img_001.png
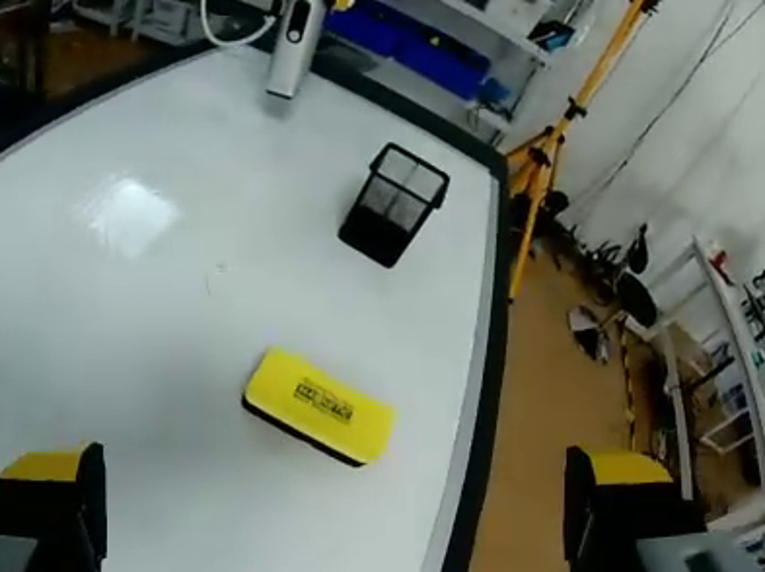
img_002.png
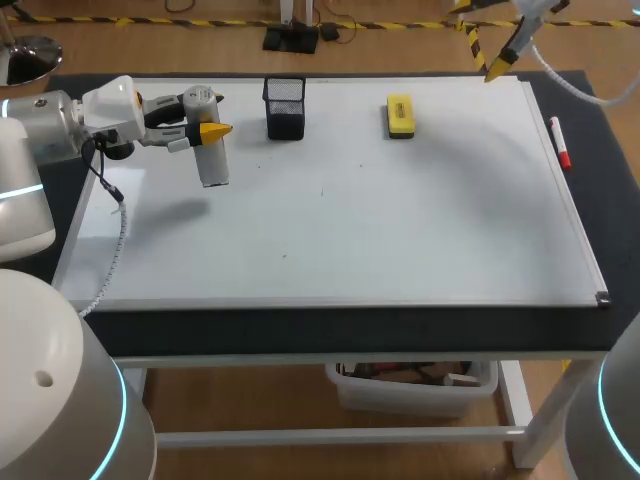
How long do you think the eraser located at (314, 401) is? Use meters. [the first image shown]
0.115 m.

